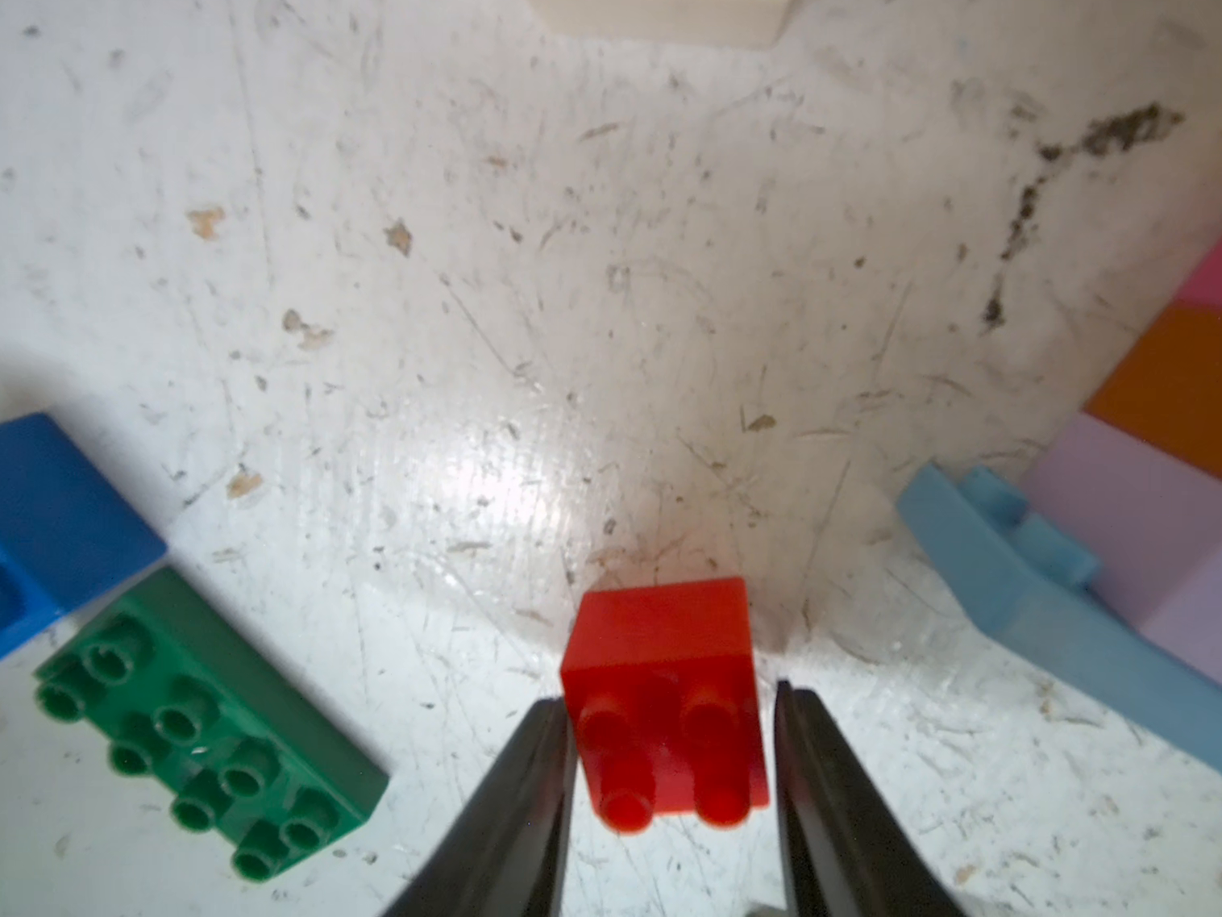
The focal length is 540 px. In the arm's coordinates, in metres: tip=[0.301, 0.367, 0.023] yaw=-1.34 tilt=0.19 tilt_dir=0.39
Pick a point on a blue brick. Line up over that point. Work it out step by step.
Blue brick: at (43, 556)
Spot straight below the gripper: (670, 665)
Offset right in the picture ≈ -0.103 m
Offset up in the picture ≈ 0.030 m
Picture right, in the arm's axes = (cos(yaw), sin(yaw)) = (cos(-1.34), sin(-1.34)) = (0.229, -0.973)
Picture up, in the arm's axes = (-sin(yaw), cos(yaw)) = (0.973, 0.229)
Move = offset right × picture right + offset up × picture up = -0.103 × (0.229, -0.973) + 0.030 × (0.973, 0.229) = (0.006, 0.107) m
Goal = tip + move = (0.301, 0.367) + (0.006, 0.107) = (0.307, 0.474) m
Distance to move = √(0.006² + 0.107²) = 0.107 m
Lined up already (within 0.02 m)? 0.107 ≥ 0.02, so no
